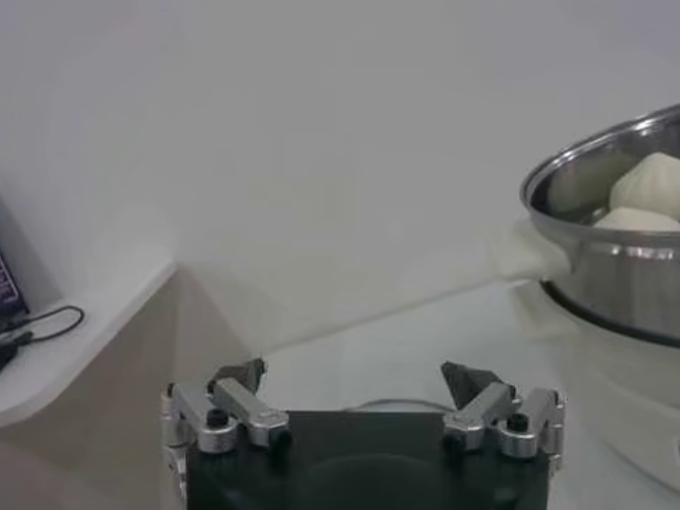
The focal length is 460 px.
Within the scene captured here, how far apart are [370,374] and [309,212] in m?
0.25

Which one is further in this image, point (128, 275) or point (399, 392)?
point (128, 275)

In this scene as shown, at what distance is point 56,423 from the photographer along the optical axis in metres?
0.84

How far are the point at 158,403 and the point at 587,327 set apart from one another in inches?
29.15

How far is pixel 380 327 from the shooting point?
0.70m

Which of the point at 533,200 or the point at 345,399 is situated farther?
the point at 345,399

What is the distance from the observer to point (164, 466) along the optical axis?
34.13 inches

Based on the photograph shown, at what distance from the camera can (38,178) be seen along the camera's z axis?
27.15 inches

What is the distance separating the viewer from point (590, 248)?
28.6cm

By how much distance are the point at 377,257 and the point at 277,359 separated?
22.9 centimetres

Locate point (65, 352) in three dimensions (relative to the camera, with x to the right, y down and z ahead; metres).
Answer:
(-0.290, 0.103, 0.476)

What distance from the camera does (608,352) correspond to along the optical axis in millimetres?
318

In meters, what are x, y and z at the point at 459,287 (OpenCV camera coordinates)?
(0.186, 0.051, 0.713)

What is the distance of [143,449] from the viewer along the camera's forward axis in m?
0.85

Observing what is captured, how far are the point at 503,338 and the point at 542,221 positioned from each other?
288mm

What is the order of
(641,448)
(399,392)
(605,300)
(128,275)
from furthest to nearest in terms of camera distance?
(128,275) → (399,392) → (641,448) → (605,300)

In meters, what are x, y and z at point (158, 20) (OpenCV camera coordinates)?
(-0.246, -0.317, 0.611)

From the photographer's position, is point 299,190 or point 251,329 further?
point 251,329

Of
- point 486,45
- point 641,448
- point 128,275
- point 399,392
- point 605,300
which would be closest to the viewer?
point 605,300

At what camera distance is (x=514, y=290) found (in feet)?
1.35

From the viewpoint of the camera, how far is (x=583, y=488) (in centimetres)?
37.2

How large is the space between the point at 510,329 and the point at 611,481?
237 mm

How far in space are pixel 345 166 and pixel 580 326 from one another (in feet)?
1.37
